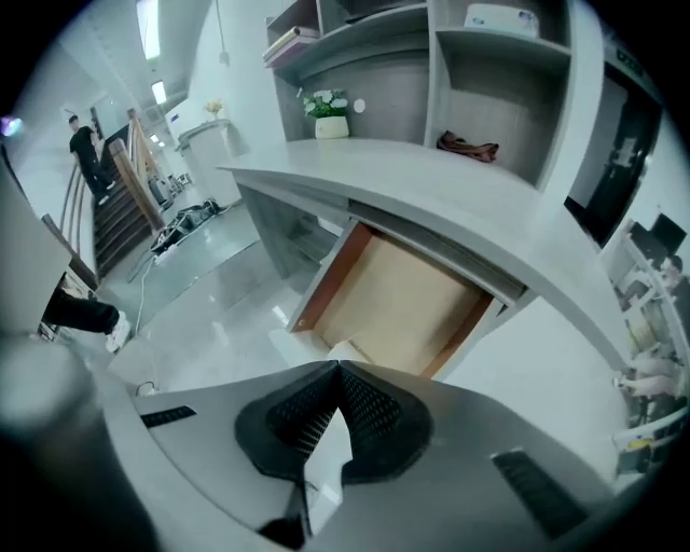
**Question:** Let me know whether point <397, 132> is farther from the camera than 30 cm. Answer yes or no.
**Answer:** yes

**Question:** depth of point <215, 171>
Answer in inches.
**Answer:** 52.1

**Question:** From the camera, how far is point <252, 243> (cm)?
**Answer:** 102.3

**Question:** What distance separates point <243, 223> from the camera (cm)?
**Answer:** 125.7

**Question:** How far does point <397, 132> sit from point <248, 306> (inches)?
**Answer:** 49.0

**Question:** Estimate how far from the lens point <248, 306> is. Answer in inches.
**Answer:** 38.7

